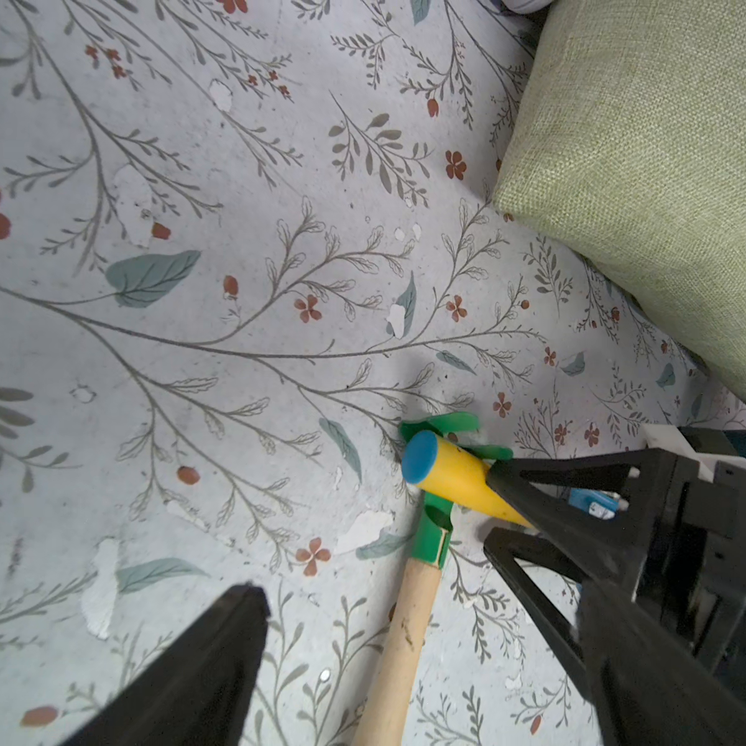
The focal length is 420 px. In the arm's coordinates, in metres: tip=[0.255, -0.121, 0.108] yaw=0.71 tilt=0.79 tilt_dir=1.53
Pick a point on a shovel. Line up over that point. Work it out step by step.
Shovel: at (453, 482)
Where the gripper would land: (295, 512)
Gap right in the image: about 0.067 m
Gap up in the image: about 0.009 m
Image right, in the arm's axes = (cos(yaw), sin(yaw)) = (cos(0.71), sin(0.71)) = (0.758, 0.652)
Image up, in the arm's axes = (-sin(yaw), cos(yaw)) = (-0.652, 0.758)
Move = gap right * image right + gap up * image up = 0.067 * (0.758, 0.652) + 0.009 * (-0.652, 0.758) = (0.045, 0.051) m
Goal = tip + move = (0.255, -0.121) + (0.045, 0.051) = (0.300, -0.070) m
Length of the move = sqrt(0.045^2 + 0.051^2) = 0.068 m
Lined up before moving (within 0.02 m)? 0.068 >= 0.02, so no
